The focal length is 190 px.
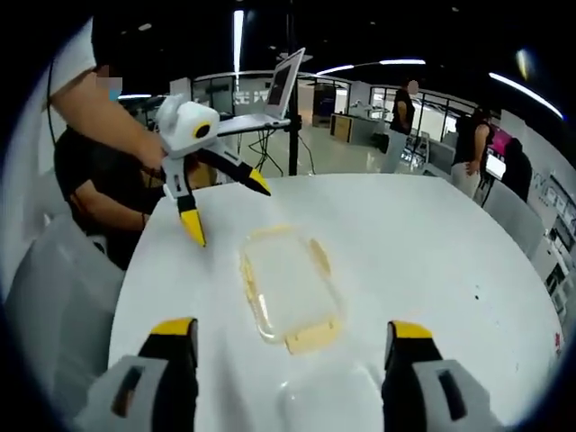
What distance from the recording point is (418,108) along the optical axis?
126.01 inches

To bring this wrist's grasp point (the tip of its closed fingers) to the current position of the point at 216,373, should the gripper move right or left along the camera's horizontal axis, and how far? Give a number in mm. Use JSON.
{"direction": "left", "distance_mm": 87}

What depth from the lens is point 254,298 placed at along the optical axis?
225mm

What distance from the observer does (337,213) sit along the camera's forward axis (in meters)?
0.379

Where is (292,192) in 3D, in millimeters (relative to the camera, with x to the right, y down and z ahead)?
(7, -93, 449)

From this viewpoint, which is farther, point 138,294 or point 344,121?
point 344,121

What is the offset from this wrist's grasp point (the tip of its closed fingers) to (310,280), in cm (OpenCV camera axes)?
(1.8, 1.2, 12.1)

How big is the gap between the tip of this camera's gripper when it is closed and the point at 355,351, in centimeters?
10.9

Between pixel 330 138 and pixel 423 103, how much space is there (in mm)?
2792

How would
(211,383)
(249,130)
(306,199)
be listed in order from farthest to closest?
(249,130) → (306,199) → (211,383)

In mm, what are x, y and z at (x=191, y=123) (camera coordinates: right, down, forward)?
(-118, -130, 180)

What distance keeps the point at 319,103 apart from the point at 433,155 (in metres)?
4.489

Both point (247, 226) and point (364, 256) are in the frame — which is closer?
point (364, 256)

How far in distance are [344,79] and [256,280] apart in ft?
21.789

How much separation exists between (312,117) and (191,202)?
19.169 feet

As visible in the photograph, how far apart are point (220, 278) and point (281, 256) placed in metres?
0.095

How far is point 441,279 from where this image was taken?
0.780 ft

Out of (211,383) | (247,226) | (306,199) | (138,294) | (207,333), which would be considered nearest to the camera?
(211,383)

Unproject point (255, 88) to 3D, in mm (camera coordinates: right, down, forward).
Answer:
(-962, -4045, 4201)

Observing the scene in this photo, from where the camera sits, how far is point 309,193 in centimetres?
44.7

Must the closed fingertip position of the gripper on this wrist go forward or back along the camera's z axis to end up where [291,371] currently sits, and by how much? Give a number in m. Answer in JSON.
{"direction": "forward", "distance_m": 0.027}

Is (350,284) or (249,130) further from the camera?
(249,130)

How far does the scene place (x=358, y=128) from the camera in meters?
3.779

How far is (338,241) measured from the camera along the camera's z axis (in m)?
0.313

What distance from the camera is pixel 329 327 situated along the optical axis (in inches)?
7.66

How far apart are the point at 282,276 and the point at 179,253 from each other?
0.591 ft

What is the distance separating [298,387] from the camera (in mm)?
141
